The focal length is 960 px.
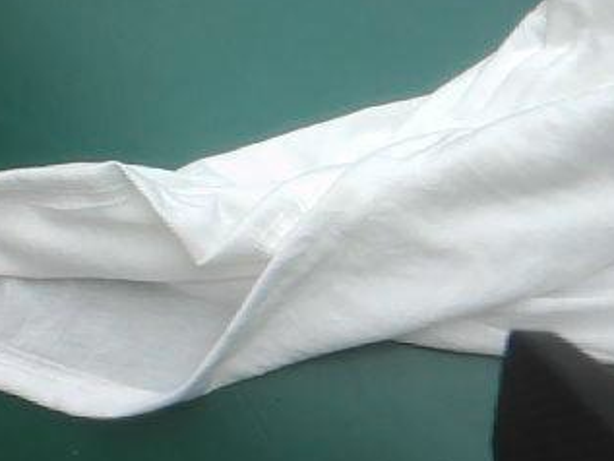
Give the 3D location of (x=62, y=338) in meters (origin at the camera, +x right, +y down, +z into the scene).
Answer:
(-0.109, 0.048, 0.425)

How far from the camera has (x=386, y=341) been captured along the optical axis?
41.5 centimetres

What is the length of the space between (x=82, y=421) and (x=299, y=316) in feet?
0.343

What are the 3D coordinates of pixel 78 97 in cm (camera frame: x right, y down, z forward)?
(-11.0, -6.4, 45.2)

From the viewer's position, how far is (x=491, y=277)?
1.358ft

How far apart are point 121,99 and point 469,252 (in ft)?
0.575

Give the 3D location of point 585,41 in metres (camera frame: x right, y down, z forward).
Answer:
(0.122, -0.084, 0.435)

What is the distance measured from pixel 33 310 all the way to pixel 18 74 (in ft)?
0.389

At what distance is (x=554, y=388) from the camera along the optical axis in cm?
10.7

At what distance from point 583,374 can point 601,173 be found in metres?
0.329

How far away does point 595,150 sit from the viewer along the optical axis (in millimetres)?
422

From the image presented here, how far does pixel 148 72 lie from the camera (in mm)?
452

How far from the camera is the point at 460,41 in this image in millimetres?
444

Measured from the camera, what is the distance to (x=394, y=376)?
0.412 m

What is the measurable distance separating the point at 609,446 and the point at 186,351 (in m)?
0.333

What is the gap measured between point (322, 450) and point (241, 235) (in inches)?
3.74

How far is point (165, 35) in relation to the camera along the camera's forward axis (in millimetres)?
456

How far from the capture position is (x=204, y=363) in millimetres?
410
